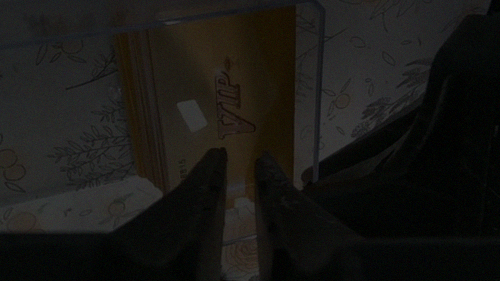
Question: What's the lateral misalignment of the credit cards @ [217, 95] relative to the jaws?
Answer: left by 0.008 m

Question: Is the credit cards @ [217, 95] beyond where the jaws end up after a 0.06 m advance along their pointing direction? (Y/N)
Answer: N

